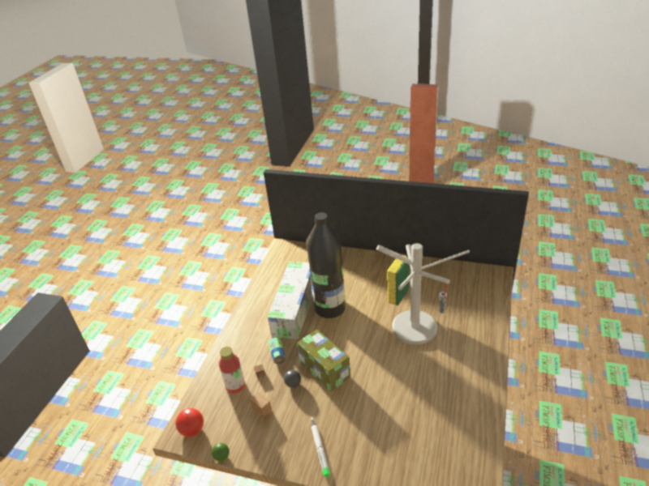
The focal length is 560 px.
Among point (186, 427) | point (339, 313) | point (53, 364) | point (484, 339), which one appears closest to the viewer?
point (186, 427)

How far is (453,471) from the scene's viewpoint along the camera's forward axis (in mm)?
1152

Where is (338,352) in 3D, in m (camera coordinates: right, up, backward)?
(0.034, -0.261, -1.328)

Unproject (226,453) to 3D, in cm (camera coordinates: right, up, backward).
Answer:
(-20.9, -45.0, -119.6)

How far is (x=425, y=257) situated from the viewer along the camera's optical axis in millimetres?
1698

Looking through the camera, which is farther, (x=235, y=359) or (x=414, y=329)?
(x=414, y=329)

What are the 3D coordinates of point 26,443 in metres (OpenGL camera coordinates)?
(-1.264, -0.852, -2.372)

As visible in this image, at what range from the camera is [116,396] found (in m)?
2.53

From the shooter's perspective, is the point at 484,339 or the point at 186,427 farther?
the point at 484,339

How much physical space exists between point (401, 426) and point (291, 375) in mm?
280

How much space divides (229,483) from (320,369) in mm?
1109

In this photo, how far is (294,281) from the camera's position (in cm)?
154.3

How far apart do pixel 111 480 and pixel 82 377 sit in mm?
610

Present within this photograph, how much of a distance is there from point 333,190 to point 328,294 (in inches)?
13.94

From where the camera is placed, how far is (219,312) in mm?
2913

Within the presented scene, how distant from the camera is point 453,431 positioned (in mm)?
1224

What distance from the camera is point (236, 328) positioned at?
59.97 inches

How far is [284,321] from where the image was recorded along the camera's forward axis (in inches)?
56.63

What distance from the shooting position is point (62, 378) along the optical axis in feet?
8.53

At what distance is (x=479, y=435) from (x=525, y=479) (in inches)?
41.94

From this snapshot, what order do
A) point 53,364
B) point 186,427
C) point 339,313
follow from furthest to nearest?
point 53,364
point 339,313
point 186,427

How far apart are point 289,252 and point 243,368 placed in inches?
18.42

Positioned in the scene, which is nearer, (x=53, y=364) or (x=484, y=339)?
(x=484, y=339)
